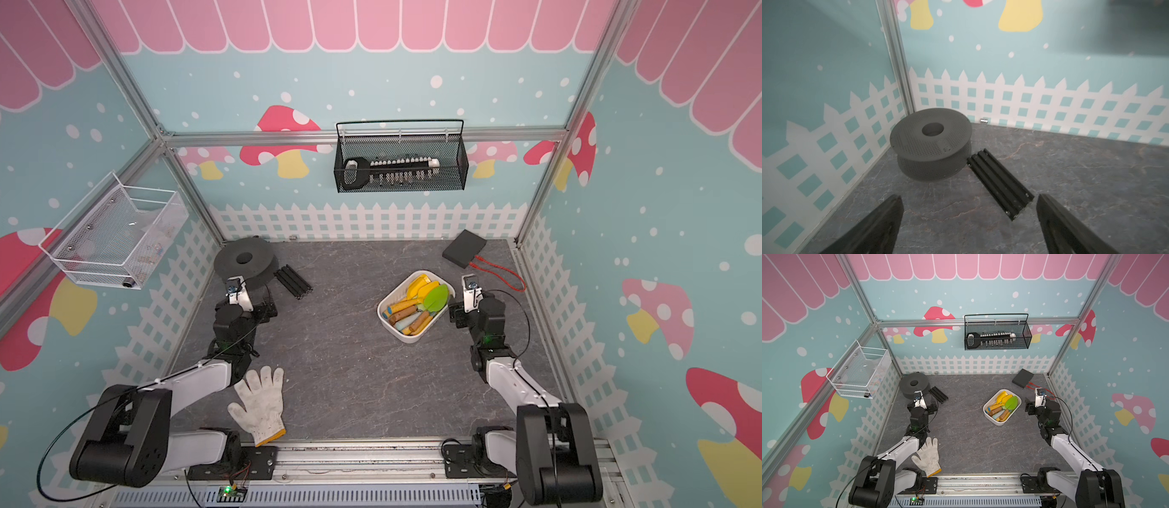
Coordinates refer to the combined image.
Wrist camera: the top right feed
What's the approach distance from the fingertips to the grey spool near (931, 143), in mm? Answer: 200 mm.
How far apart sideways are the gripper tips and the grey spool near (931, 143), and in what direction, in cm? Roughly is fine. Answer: Left: 8 cm.
